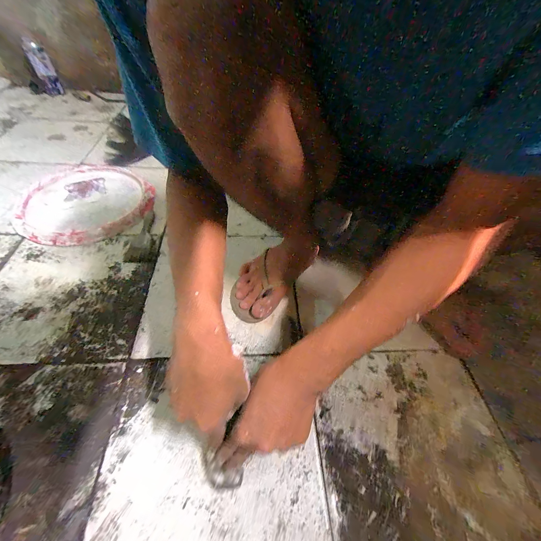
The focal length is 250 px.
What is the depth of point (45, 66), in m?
0.999
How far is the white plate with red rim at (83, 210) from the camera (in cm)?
66.2
